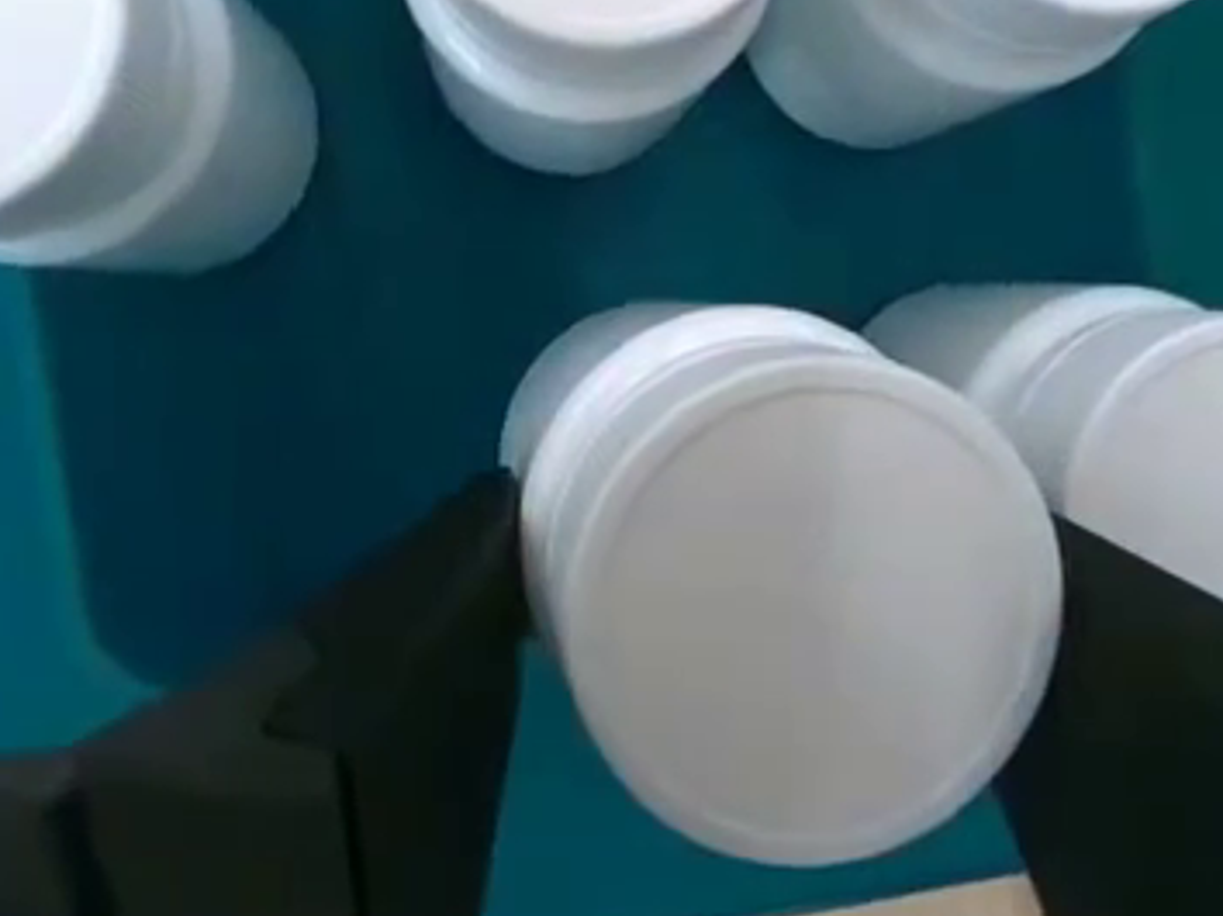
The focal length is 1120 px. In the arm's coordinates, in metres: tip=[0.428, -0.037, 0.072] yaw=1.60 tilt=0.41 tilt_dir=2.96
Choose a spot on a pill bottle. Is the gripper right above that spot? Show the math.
Pill bottle: pixel (796, 603)
Going straight down, the gripper lands at: (738, 523)
Offset right in the image ≈ -0.001 m
Offset up in the image ≈ -0.002 m
Image right, in the arm's axes = (cos(yaw), sin(yaw)) = (cos(1.60), sin(1.60)) = (-0.029, 1.000)
Image up, in the arm's axes = (-sin(yaw), cos(yaw)) = (-1.000, -0.029)
Move = offset right × image right + offset up × image up = -0.001 × (-0.029, 1.000) + (-0.002) × (-1.000, -0.029) = (0.002, -0.001) m
Goal = tip + move = (0.428, -0.037) + (0.002, -0.001) = (0.430, -0.038) m
Length of the move = √(0.002² + (-0.001)²) = 0.002 m
Lined up (within 0.02 m)? 0.002 < 0.02, so yes
